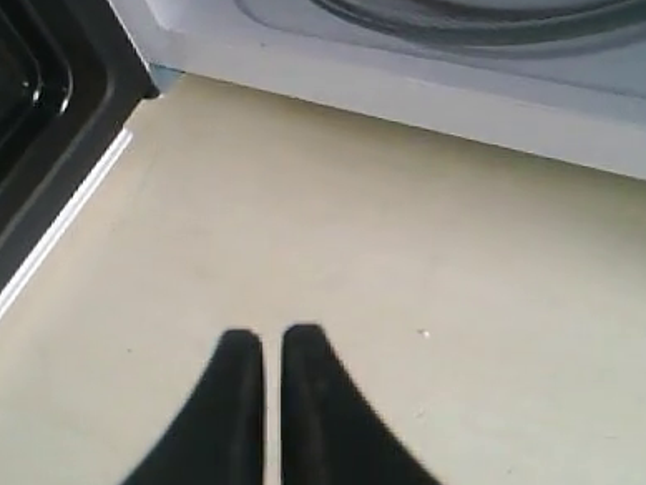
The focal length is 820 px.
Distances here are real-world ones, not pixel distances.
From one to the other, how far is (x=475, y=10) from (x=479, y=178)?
0.242 ft

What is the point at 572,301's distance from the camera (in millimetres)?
329

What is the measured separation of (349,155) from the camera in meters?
0.392

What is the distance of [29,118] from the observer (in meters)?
0.377

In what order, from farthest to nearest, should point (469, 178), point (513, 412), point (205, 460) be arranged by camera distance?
point (469, 178) > point (513, 412) > point (205, 460)

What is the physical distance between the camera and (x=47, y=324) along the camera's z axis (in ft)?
1.237

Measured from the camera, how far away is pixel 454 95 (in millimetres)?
338

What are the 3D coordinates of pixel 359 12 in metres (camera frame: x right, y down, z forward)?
(0.017, -0.104, 0.364)

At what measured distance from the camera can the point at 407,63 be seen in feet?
1.148

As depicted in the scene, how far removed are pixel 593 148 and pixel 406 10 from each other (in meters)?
0.102

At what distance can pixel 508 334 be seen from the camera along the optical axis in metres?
0.327

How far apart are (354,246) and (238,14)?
0.422ft

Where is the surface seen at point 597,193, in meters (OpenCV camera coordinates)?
(0.114, -0.021, 0.351)

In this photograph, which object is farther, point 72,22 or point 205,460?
point 72,22

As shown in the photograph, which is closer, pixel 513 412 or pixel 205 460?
pixel 205 460

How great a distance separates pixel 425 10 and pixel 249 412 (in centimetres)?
29.9

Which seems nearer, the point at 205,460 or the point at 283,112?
the point at 205,460

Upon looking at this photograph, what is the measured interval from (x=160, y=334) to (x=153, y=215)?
66mm

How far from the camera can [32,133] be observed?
37.7cm

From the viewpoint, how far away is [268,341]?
0.111 m

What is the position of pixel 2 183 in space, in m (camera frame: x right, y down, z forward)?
(-0.147, -0.027, 0.366)

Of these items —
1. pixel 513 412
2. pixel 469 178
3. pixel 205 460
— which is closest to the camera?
pixel 205 460

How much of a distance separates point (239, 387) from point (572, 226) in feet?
0.894
